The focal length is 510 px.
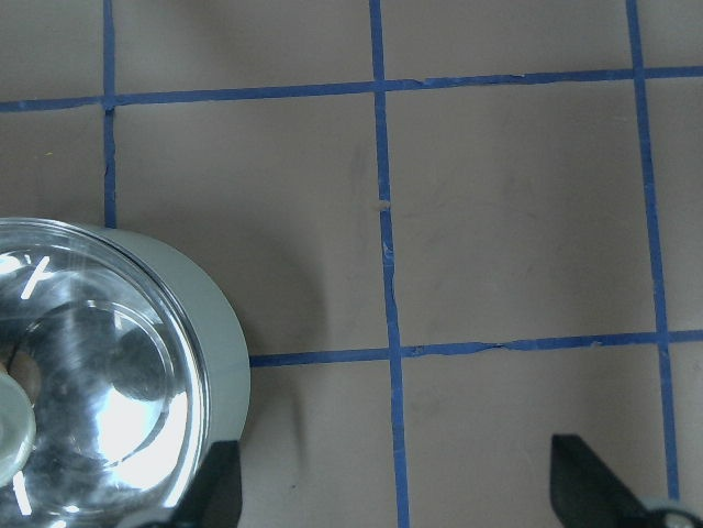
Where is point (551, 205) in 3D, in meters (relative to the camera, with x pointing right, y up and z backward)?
(0.172, 0.049, -0.450)

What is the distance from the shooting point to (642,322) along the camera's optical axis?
0.45 metres

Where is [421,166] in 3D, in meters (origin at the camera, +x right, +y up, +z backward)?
(0.056, 0.083, -0.451)

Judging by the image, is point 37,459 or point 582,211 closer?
point 37,459

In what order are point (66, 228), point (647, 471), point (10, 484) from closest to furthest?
point (66, 228) → point (10, 484) → point (647, 471)

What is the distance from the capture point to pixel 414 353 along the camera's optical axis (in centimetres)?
44.2

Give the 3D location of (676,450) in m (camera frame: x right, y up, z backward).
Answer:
(0.277, -0.165, -0.439)

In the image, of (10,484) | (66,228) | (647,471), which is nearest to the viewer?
(66,228)

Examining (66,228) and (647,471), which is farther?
(647,471)

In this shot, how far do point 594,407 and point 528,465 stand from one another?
0.08m

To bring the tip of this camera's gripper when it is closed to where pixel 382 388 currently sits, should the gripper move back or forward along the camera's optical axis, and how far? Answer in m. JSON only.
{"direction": "forward", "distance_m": 0.280}

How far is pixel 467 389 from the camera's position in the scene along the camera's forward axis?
0.44 m

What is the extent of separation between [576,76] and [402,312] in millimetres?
265

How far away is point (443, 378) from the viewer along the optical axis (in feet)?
1.45

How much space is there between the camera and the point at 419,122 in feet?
1.49

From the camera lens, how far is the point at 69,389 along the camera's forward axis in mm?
401

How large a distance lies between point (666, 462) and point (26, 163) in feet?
2.03

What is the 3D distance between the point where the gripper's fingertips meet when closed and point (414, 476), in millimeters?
306

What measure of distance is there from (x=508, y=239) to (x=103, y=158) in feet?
1.20

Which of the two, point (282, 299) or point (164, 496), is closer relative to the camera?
point (164, 496)

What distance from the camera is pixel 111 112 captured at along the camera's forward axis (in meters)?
0.45

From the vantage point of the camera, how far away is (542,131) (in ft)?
1.49

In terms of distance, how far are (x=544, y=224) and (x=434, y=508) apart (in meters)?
0.26

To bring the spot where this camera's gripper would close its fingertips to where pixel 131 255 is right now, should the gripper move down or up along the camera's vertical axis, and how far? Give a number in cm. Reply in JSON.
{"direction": "up", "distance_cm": 6.3}

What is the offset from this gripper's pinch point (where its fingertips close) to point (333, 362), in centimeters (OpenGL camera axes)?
(-3.2, -2.8, -28.1)

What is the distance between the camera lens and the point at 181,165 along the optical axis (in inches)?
17.69

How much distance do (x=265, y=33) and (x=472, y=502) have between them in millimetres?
450
